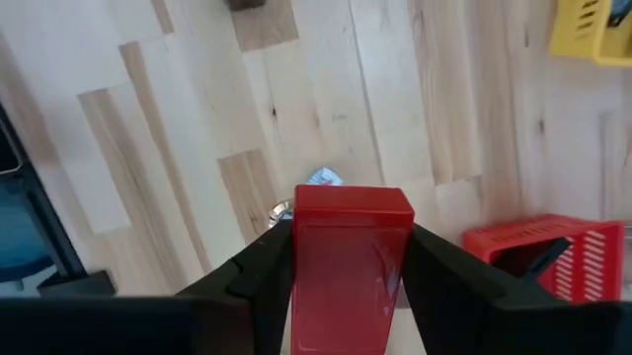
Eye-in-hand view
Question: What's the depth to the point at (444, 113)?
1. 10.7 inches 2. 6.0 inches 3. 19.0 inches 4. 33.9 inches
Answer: 1.

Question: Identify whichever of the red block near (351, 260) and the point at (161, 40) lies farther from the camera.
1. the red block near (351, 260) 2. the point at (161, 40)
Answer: 2.

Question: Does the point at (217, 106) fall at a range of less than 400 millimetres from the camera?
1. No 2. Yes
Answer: 2.

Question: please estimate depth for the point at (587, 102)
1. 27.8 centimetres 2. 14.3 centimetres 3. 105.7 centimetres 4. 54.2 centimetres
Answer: 1.

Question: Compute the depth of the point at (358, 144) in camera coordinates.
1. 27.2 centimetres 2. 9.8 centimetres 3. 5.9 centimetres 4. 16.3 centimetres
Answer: 1.

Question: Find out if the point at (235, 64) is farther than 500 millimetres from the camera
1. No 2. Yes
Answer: 1.

